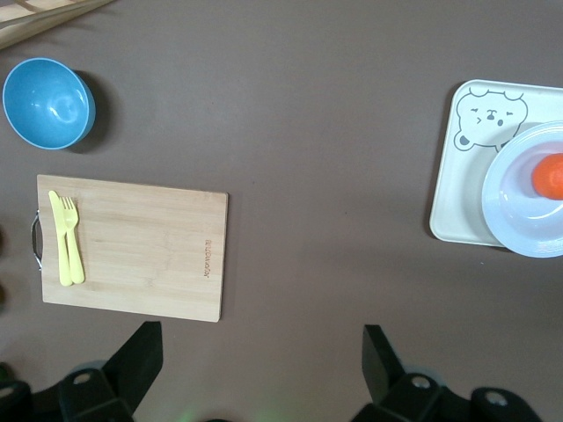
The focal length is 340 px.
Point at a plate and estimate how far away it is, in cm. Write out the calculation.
Pixel: (522, 219)
Opposite edges: (522, 132), (522, 254)
Size in pixels = 254 - 132 = 122 px
Physical size ~ 20.6 cm
Distance from the camera = focal length * physical size / size in pixels = 340 * 20.6 / 122 = 57.4 cm
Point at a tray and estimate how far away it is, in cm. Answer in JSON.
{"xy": [491, 112], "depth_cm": 55.4}
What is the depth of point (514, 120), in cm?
55.6
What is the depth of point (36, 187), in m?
0.596
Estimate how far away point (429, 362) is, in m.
0.636
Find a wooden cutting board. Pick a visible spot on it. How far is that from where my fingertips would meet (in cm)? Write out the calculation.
Where the fingertips would meet: at (262, 343), depth ~ 16.4 cm
Wooden cutting board: at (151, 241), depth ~ 59.5 cm
Forward = object depth - fingertip depth = 59.5 - 16.4 = 43.1 cm
Right of the fingertips ~ -22.2 cm
Down from the fingertips ~ -1.6 cm
Straight-line distance = sqrt(forward**2 + right**2 + down**2) = sqrt(43.1**2 + (-22.2)**2 + (-1.6)**2) = 48.5 cm
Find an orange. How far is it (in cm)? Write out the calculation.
Pixel: (548, 171)
Opposite edges: (547, 156), (547, 197)
Size in pixels = 197 - 156 = 41 px
Physical size ~ 6.7 cm
Distance from the camera = focal length * physical size / size in pixels = 340 * 6.7 / 41 = 55.6 cm
